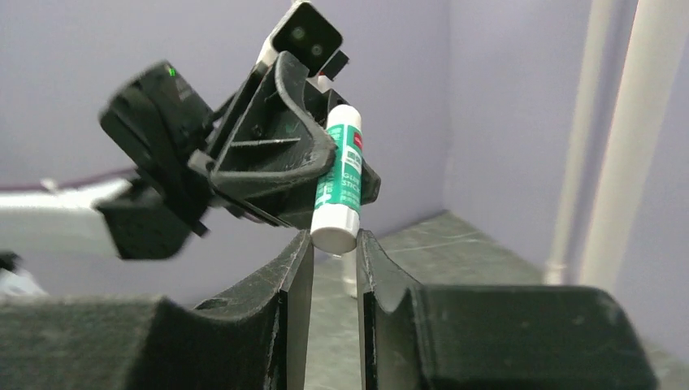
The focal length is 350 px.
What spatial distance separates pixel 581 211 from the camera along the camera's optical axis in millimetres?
634

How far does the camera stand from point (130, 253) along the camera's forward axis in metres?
0.302

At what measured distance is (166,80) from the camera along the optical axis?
0.850ft

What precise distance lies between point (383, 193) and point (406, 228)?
12.2cm

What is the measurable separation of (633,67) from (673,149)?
1.307 feet

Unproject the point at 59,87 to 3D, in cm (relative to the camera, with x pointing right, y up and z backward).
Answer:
(-44.9, 16.4, -53.8)

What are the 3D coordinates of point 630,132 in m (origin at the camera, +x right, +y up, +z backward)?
(0.174, 0.038, -0.218)

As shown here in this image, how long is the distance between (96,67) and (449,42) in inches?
27.49

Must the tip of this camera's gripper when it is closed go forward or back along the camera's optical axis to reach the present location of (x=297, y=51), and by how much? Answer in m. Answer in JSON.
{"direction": "forward", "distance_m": 0.109}

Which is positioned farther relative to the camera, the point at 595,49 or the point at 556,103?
the point at 556,103

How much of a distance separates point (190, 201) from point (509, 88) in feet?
2.115

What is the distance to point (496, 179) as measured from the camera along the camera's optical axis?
2.645 feet

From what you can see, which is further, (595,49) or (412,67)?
(412,67)

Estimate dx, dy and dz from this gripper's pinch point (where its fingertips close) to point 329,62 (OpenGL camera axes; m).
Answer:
(-0.011, 0.121, -0.124)

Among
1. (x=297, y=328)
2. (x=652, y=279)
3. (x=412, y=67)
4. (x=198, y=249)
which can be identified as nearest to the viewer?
(x=297, y=328)

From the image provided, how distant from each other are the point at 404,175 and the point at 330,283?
329 millimetres

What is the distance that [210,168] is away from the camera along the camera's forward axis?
0.199 m

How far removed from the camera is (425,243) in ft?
2.868

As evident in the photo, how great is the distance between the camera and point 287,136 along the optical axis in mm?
190

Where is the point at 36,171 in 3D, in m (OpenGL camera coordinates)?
(-0.512, 0.035, -0.567)

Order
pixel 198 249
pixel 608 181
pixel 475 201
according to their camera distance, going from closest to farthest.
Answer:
pixel 608 181 → pixel 198 249 → pixel 475 201

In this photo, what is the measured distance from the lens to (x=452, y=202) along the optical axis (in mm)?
985

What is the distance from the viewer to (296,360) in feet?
0.339

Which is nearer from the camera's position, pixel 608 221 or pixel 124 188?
pixel 608 221

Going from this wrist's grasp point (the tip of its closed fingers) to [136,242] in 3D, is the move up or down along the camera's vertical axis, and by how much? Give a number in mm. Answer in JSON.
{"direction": "down", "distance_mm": 23}

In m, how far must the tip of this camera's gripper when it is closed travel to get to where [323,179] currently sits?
0.026

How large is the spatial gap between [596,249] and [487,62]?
57.7cm
